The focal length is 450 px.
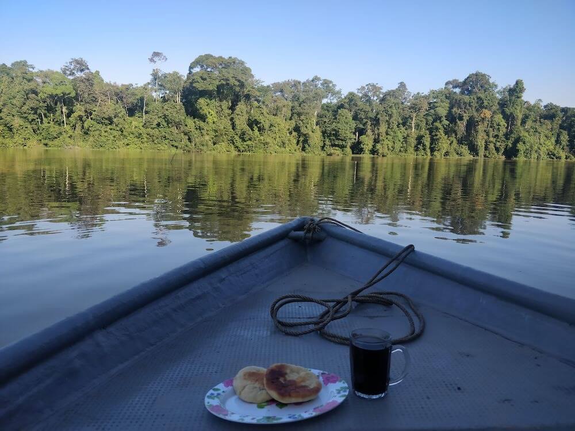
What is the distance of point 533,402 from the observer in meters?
1.24

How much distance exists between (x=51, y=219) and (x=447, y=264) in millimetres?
7307

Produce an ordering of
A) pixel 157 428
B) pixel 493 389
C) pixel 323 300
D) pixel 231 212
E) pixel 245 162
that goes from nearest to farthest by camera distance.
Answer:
pixel 157 428 < pixel 493 389 < pixel 323 300 < pixel 231 212 < pixel 245 162

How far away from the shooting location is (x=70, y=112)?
3688cm

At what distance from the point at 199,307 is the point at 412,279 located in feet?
3.41

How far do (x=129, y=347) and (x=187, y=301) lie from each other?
39cm

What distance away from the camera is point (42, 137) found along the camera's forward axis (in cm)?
3484

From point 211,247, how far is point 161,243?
2.33 ft

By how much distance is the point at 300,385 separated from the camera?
1115mm

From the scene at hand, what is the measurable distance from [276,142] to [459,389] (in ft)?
135

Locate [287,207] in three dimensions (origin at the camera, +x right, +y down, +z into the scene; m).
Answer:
(-0.01, -0.19, 10.25)

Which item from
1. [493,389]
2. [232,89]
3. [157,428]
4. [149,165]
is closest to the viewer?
[157,428]

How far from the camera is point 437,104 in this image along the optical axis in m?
50.7

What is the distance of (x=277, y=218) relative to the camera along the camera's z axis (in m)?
8.80

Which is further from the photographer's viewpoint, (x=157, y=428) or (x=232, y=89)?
(x=232, y=89)

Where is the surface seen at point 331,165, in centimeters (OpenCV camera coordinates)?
(273, -312, 2783)

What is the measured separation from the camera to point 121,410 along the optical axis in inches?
46.7

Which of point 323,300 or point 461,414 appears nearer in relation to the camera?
point 461,414

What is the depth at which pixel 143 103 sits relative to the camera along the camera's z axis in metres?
39.8

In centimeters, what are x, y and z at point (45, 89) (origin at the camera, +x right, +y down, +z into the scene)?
(-1894, -987, 3506)

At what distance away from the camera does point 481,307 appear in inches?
72.8

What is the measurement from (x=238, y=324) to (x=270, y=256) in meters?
0.79

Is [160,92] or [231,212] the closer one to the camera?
[231,212]
